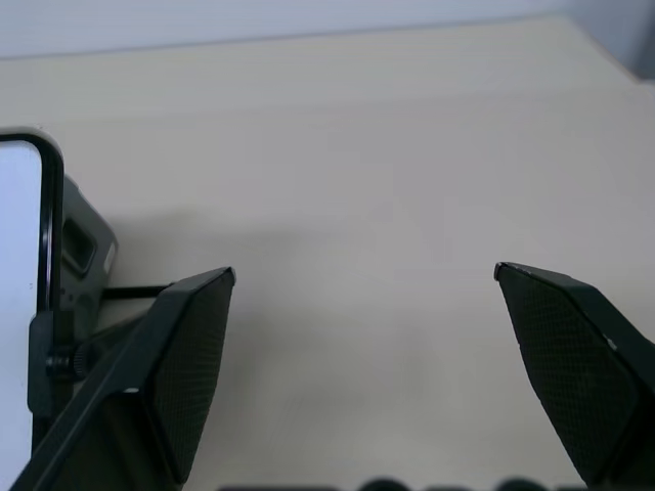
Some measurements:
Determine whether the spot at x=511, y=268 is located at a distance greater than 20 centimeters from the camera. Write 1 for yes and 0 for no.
0
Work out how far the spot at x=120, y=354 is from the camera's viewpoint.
6.3 centimeters.
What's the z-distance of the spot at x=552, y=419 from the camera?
8.0 centimeters.
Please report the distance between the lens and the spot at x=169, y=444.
6.4 centimeters.
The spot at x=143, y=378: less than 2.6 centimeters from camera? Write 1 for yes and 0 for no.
0
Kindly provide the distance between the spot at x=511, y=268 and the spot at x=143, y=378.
8.2 centimeters.
